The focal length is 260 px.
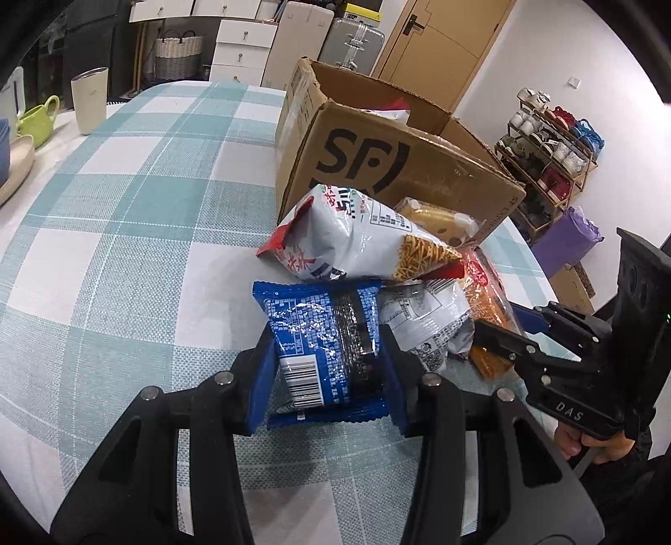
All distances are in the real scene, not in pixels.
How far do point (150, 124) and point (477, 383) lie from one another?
0.534 metres

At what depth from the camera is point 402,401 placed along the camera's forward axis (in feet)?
0.216

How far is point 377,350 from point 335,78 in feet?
1.008

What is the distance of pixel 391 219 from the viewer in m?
0.120

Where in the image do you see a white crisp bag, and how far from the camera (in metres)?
(360,239), 0.114 metres

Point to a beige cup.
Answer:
(90, 100)

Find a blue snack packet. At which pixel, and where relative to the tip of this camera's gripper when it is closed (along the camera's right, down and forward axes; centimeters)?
(323,335), offset (-0.2, -0.5, -2.8)

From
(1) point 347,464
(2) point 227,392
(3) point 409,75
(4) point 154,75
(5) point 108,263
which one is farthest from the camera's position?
(3) point 409,75

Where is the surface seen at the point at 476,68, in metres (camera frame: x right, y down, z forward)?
(1.995, -2.614, 2.289)

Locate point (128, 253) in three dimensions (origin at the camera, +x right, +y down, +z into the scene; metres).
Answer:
(-0.158, -0.007, 0.158)

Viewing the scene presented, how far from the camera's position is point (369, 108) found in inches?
11.69

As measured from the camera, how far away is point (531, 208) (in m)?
1.692

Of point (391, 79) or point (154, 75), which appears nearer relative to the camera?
point (154, 75)

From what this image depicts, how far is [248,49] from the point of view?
55.10 inches

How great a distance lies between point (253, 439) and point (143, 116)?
47.7cm

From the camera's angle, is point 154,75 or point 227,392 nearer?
point 227,392

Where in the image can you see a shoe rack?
(547,158)

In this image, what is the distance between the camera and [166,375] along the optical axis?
12.2cm

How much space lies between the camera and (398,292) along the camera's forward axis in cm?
14.1

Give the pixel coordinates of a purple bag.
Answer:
[565, 239]

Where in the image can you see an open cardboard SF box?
[399,159]

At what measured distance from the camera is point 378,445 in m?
0.137

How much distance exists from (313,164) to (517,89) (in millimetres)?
3411
